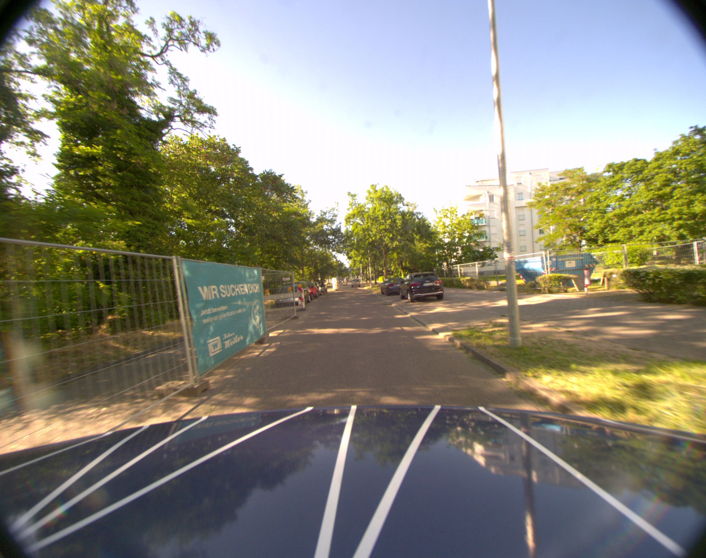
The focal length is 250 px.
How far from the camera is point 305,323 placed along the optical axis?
975cm

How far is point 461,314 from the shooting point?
30.6ft

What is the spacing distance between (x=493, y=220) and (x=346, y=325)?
44.2 metres

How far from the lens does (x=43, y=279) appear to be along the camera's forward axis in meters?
5.27

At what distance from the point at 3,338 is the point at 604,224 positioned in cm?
3436

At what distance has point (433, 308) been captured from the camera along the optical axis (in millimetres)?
11372

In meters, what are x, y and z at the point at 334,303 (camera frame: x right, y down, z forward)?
(-1.33, 1.49, 16.70)

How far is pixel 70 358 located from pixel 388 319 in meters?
9.13

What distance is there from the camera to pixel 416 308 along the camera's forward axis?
1216 centimetres

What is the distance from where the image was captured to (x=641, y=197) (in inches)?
752

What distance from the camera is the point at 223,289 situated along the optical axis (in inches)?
188

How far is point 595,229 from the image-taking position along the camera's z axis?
23.1m

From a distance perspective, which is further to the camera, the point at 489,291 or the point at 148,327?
the point at 489,291

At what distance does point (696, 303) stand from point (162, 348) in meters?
14.2

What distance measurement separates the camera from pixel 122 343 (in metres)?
7.23

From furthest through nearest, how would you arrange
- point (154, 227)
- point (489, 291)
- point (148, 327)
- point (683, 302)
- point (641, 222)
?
point (641, 222), point (489, 291), point (154, 227), point (148, 327), point (683, 302)

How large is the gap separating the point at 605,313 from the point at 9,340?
14.8 m

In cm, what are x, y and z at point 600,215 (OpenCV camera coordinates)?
(2212, -595, 2223)

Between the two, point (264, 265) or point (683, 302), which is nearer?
point (683, 302)

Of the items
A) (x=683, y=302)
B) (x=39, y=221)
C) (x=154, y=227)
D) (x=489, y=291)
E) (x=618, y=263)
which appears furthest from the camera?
(x=489, y=291)

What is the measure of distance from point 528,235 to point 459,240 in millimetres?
22522

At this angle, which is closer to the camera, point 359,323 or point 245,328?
point 245,328

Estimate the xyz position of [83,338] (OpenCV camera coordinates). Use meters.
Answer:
(-8.97, 1.88, 8.21)
